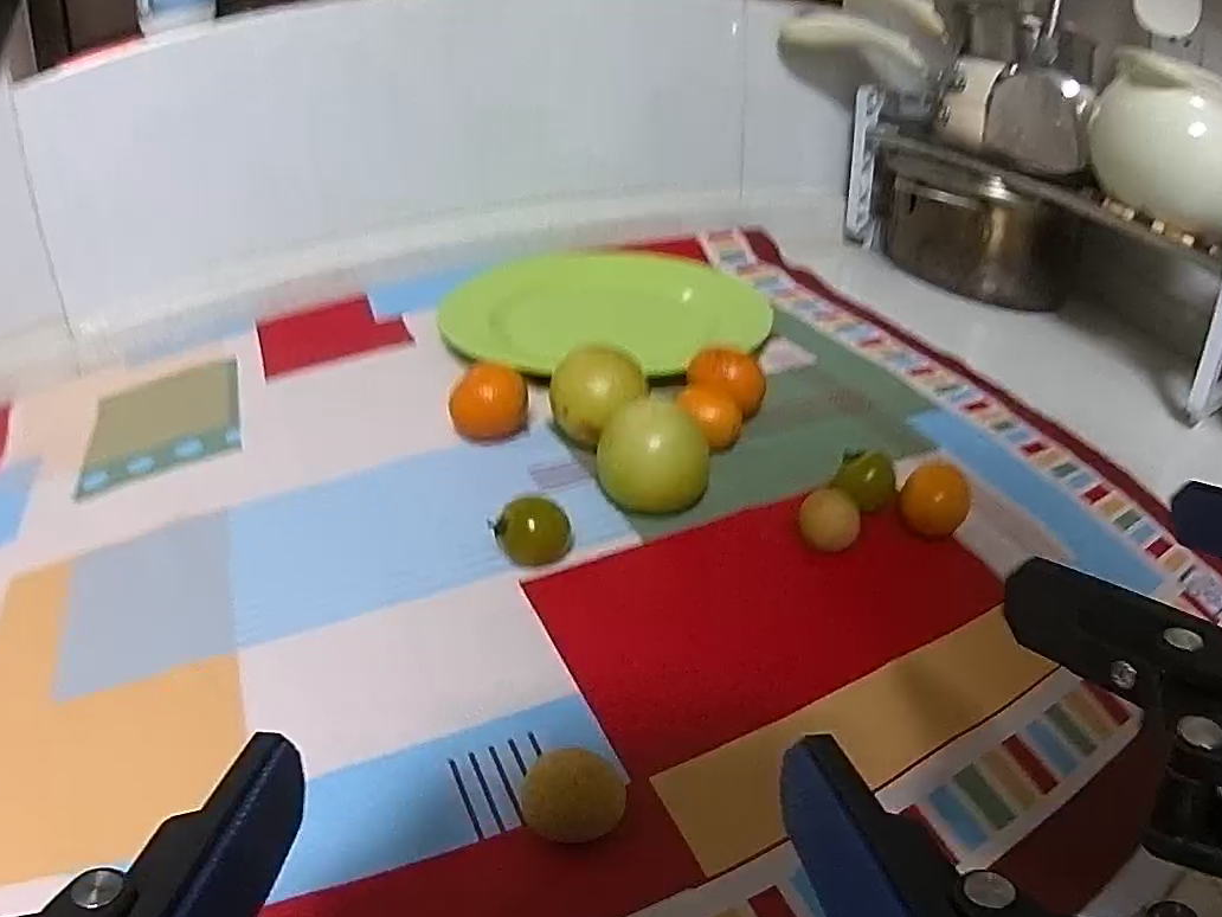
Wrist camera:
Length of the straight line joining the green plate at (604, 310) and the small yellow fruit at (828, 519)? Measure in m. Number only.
0.271
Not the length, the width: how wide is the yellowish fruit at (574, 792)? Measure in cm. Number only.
3.0
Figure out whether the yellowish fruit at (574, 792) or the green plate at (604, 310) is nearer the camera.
yellowish fruit
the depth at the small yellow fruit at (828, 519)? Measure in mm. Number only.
276
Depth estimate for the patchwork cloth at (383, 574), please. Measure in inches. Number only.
11.5
